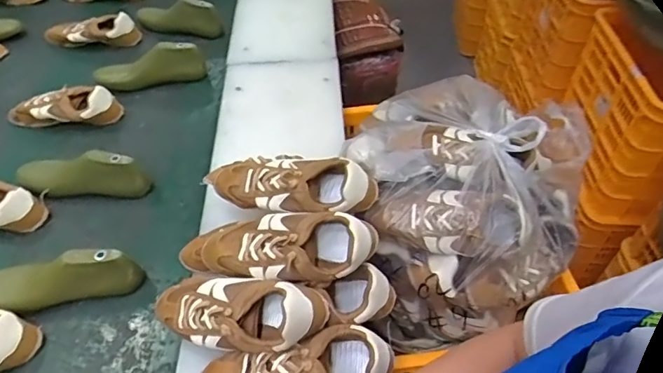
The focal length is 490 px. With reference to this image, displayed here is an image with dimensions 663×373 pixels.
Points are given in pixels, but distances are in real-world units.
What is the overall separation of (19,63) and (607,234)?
1.599 meters

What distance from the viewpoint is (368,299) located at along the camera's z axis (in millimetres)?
620

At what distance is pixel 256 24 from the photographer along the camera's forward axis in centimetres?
127.4

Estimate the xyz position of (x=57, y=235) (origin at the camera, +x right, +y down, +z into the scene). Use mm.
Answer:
(-472, 84, 839)

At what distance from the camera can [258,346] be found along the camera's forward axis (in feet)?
1.904

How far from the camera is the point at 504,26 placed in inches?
76.36

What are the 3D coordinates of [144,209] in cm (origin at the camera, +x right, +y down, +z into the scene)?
(-32.9, 4.1, 85.4)

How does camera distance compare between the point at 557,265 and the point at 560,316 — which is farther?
the point at 557,265

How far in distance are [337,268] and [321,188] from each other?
13.7cm

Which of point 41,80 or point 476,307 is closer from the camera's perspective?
point 476,307

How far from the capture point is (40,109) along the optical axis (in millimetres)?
983

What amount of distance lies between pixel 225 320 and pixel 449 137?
1.408ft

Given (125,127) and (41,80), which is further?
(41,80)

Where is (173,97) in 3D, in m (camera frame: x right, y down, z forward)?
(-0.358, -0.201, 1.105)

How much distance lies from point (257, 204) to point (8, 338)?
0.375 m

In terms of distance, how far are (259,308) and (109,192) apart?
412mm

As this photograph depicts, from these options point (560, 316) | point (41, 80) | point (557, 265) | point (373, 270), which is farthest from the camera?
point (41, 80)

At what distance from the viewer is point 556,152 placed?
804mm

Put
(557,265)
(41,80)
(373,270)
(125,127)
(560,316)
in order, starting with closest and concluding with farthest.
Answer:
(560,316), (373,270), (557,265), (125,127), (41,80)

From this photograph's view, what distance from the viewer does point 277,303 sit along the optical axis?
2.022ft

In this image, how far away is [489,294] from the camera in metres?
0.698

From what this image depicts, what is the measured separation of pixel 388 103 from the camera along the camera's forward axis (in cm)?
96.1

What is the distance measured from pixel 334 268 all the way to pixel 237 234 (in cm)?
14.5
